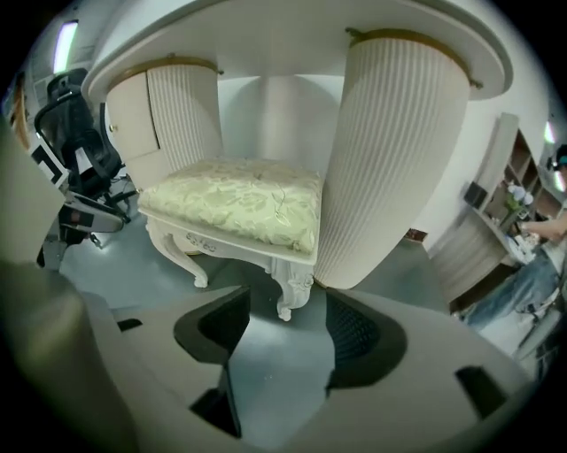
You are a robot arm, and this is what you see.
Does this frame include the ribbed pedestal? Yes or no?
yes
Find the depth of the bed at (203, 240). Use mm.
This photo doesn't show any bed.
